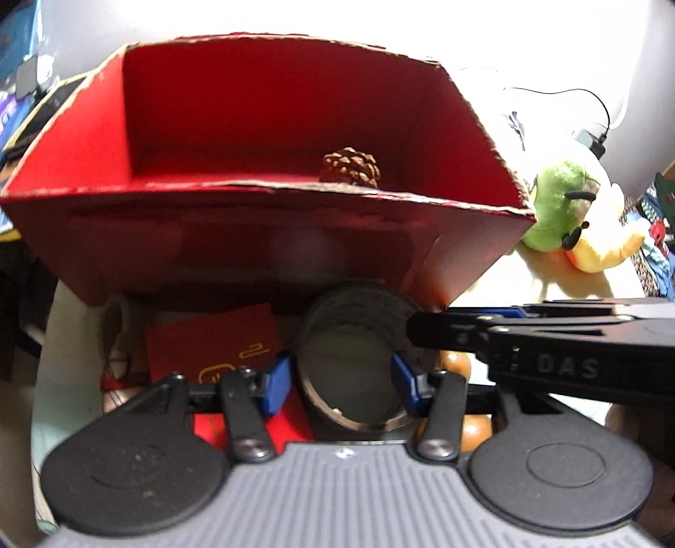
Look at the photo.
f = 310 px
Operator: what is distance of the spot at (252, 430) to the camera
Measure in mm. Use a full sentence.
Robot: As far as I can tell, the spot at (252, 430) is 67 mm from the camera.
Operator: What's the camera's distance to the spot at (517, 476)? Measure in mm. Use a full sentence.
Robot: Relative to the camera, the spot at (517, 476) sits at a depth of 46 mm.
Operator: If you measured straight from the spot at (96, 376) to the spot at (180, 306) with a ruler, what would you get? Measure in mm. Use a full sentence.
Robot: The distance separating the spot at (96, 376) and the spot at (180, 306) is roughly 88 mm.
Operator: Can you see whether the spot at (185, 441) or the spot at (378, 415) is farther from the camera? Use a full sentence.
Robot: When the spot at (185, 441) and the spot at (378, 415) are compared by camera distance, the farther is the spot at (378, 415).
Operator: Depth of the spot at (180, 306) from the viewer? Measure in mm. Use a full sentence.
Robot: In this image, the depth of the spot at (180, 306) is roughly 194 mm.
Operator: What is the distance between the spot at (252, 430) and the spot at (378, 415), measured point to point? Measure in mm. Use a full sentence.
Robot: The distance from the spot at (252, 430) to the spot at (378, 415) is 138 mm.
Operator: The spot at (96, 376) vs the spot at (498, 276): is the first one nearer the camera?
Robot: yes
